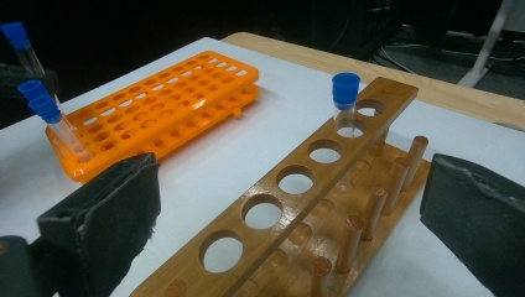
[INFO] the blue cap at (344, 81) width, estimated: 1.4 cm.
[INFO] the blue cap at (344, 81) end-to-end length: 2.2 cm.
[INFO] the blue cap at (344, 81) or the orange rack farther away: The orange rack.
